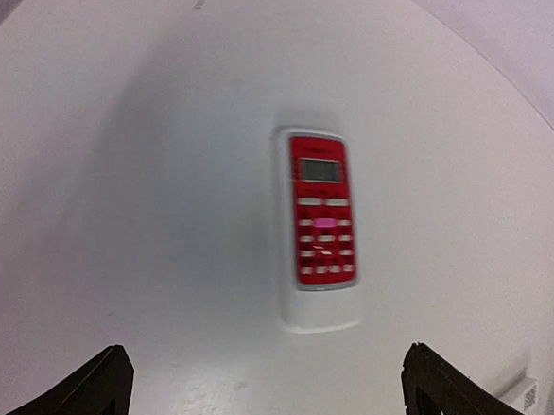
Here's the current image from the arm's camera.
Is the distance from the camera to the surface at (542, 130) greater than the distance to the surface at (368, 129)? -> Yep.
Measured from the camera, is the surface at (139, 261) farther than the surface at (420, 411)? -> Yep.
Please report the distance between the lens and the surface at (417, 60). -> Around 30.1 cm.
